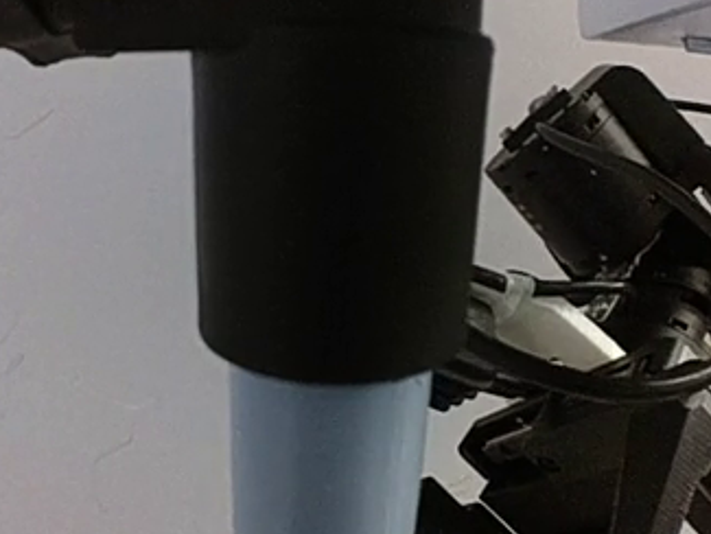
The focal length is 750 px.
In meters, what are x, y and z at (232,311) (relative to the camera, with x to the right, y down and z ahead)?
(-0.010, 0.004, 0.063)

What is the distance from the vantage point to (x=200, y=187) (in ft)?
0.211

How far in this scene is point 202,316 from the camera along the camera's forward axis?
67 mm

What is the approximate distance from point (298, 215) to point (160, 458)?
1.538ft

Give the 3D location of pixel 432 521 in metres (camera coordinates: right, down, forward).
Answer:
(0.027, 0.087, 0.243)

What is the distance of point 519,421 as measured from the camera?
0.785 feet

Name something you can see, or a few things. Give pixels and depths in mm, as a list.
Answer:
- black collar [340,211]: 58 mm

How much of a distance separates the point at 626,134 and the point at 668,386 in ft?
0.378

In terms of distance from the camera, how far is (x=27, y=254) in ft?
1.475

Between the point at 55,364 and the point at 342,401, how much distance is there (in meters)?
0.458

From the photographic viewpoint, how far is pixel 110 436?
48.6 centimetres

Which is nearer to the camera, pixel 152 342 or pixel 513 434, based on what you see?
pixel 513 434

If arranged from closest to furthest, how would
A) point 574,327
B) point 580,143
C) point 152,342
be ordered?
point 574,327, point 580,143, point 152,342

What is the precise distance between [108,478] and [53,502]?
5.5 centimetres

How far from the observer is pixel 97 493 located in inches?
19.67

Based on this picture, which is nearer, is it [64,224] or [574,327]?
[574,327]

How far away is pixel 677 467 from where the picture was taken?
0.153 meters

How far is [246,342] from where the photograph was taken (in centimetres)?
6.3
